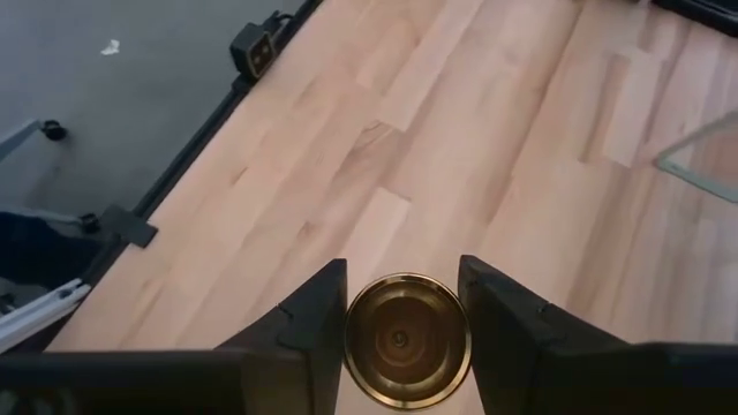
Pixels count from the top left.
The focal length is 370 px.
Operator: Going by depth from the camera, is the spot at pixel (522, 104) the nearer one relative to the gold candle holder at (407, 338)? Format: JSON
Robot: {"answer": false}
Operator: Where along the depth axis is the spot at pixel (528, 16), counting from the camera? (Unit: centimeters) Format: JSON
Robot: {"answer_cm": 55}
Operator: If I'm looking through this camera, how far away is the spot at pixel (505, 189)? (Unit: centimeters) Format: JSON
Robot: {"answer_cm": 45}
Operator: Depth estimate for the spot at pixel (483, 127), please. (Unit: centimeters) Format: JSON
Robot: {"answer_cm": 48}
